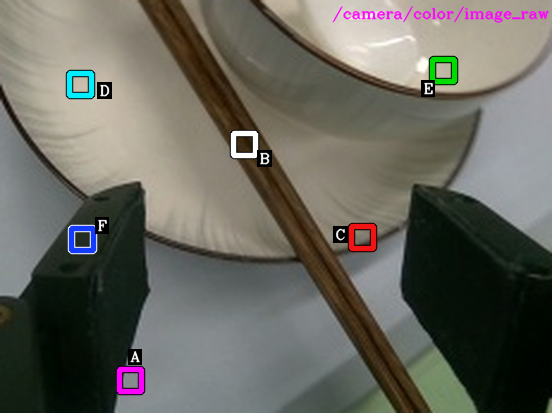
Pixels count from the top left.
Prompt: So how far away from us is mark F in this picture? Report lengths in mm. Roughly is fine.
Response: 79

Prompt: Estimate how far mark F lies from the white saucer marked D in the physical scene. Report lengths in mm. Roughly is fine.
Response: 119

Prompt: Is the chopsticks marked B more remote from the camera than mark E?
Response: no

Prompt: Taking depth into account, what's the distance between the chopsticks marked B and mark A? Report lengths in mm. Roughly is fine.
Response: 84

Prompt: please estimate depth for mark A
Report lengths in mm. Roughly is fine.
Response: 162

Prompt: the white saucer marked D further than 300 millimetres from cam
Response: no

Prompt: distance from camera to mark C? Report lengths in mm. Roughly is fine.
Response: 170

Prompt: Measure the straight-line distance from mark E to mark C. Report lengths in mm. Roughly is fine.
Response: 66

